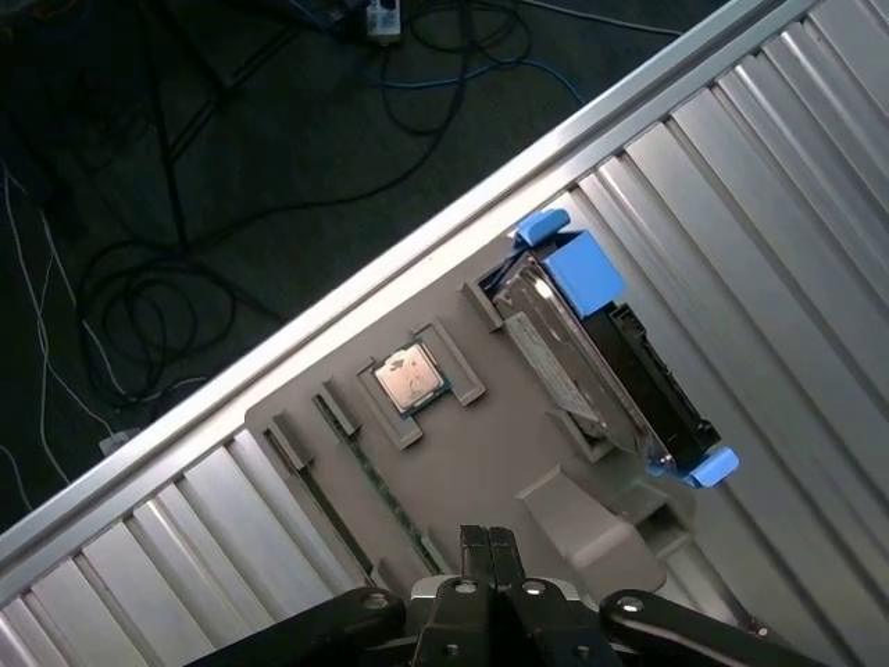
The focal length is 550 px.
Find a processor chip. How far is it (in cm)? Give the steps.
Position in the image: (409, 375)
Edge pixels: (393, 353), (426, 402)
Apparent size = √((426 − 393)² + (402 − 353)²) = 59 px
Real size ≈ 3.5 cm
Distance = focal length × real size / apparent size = 550 × 3.5 / 59 = 32.6 cm
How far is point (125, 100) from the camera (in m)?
1.19
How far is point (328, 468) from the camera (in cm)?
34.3
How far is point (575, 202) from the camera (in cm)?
36.1
